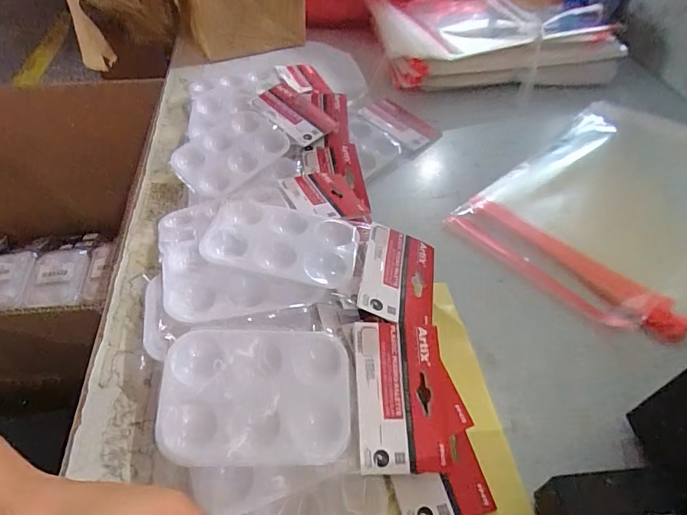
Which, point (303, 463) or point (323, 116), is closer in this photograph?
point (303, 463)

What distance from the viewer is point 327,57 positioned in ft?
2.46

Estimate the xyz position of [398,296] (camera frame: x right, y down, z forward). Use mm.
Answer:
(43, 31, 350)

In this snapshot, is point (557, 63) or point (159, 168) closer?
point (159, 168)

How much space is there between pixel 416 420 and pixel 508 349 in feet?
0.39

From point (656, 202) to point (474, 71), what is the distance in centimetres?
28.5

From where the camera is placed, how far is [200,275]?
0.33m

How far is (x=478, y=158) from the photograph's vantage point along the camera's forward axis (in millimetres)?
553

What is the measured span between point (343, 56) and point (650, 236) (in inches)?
21.34

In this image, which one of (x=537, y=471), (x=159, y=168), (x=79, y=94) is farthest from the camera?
(x=79, y=94)

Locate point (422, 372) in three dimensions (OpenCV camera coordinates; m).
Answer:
(0.056, 0.083, 0.319)

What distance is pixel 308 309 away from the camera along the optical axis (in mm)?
331

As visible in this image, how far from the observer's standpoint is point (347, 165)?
499 millimetres

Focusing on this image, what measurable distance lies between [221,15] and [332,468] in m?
0.77

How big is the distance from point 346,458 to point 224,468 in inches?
3.05

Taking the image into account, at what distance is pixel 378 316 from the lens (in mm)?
332

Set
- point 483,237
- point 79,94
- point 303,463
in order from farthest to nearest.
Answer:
point 79,94
point 483,237
point 303,463

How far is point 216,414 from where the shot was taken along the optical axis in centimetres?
28.3

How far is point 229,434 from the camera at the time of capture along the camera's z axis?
0.915 ft

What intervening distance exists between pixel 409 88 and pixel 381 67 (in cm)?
7.7

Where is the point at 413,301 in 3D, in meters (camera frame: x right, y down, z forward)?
(0.056, 0.035, 0.354)

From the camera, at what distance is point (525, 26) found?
632 millimetres

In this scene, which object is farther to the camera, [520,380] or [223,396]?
[520,380]
